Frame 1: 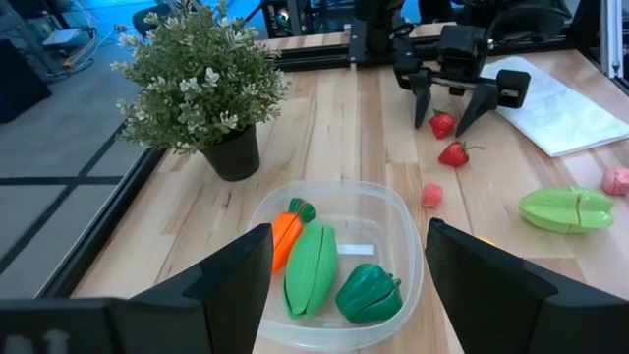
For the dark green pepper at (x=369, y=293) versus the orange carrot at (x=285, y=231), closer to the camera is the dark green pepper.
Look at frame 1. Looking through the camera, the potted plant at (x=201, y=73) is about thirty-three centimetres away.
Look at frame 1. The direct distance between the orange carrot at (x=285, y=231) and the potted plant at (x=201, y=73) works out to nineteen centimetres.
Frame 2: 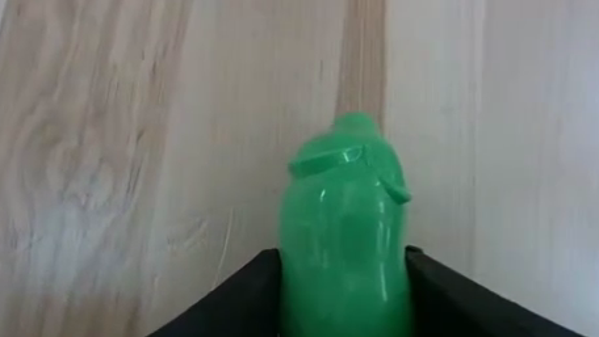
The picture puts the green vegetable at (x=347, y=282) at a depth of eight centimetres.
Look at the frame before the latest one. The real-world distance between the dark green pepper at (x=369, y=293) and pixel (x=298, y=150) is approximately twenty-seven centimetres.
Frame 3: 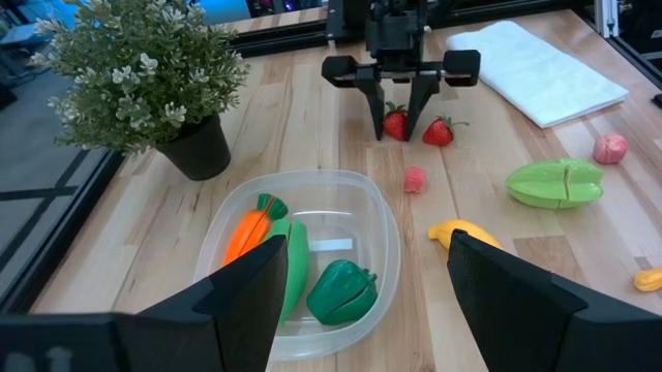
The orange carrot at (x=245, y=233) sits thirty-one centimetres from the camera.
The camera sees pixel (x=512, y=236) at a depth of thirty-one centimetres.
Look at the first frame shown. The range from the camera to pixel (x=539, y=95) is forty-nine centimetres.
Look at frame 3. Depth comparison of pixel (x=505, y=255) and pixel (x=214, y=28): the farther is pixel (x=214, y=28).
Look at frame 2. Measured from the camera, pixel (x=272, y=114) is eleven centimetres away.
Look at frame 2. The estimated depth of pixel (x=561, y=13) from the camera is twelve centimetres.
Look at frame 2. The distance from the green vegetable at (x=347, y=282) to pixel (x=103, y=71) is eight centimetres.
